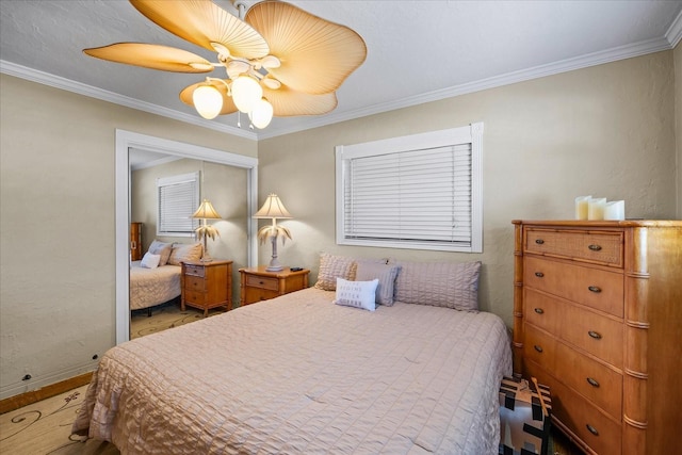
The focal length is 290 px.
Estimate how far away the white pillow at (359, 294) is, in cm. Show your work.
Opposite edges: (335, 294), (376, 294)
Real size: about 32.2 cm
Size in pixels = 376 - 335 = 41 px
Distance from the camera = focal length * real size / size in pixels = 290 * 32.2 / 41 = 227.8 cm
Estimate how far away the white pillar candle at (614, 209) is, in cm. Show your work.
Opposite edges: (603, 210), (624, 210)
Real size: about 10.9 cm
Size in pixels = 624 - 603 = 21 px
Distance from the camera = focal length * real size / size in pixels = 290 * 10.9 / 21 = 150.5 cm
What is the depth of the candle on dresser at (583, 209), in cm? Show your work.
Opposite edges: (583, 196), (583, 220)
Real size: about 13.9 cm
Size in pixels = 220 - 196 = 24 px
Distance from the camera = focal length * real size / size in pixels = 290 * 13.9 / 24 = 168.0 cm
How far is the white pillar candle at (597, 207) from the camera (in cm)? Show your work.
Opposite edges: (597, 197), (597, 220)
Real size: about 12.1 cm
Size in pixels = 220 - 197 = 23 px
Distance from the camera = focal length * real size / size in pixels = 290 * 12.1 / 23 = 152.6 cm
